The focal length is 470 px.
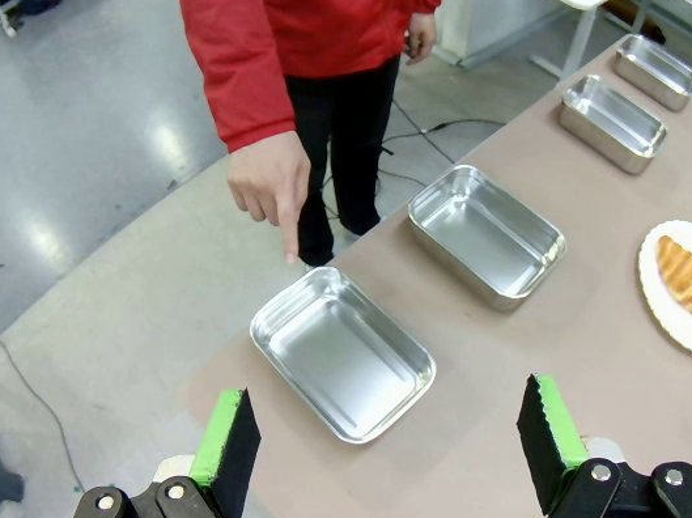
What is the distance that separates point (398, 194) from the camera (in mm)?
1775

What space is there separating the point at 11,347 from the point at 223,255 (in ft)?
3.077

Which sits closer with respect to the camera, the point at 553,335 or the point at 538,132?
the point at 553,335

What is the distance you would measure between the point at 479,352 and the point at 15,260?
1.970 metres

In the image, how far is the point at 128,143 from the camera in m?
2.011

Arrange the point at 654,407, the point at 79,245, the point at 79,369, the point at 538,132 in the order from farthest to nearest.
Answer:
the point at 79,245, the point at 79,369, the point at 538,132, the point at 654,407

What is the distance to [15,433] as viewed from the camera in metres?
1.322

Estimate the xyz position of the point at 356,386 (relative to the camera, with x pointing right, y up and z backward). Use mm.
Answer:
(12, -143, -520)

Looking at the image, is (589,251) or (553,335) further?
(589,251)

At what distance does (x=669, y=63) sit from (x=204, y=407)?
106.7cm

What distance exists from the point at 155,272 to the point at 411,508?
144.5 cm

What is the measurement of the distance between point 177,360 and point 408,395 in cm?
116.2

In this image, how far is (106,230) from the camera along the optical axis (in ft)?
5.774

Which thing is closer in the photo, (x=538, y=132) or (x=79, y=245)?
(x=538, y=132)

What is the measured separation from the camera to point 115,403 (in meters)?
1.395

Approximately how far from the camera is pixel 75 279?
1650 mm

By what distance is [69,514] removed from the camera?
118.7 centimetres

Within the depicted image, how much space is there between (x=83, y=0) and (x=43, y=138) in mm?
1706

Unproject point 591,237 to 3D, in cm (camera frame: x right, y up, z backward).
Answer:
(34.7, 3.2, -61.0)

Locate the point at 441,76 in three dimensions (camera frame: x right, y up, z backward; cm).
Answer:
(45.3, 87.3, -212.9)

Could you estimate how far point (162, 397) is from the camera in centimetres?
141.0

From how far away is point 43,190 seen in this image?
1898mm

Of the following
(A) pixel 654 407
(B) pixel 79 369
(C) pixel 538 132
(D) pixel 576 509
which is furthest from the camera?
(B) pixel 79 369
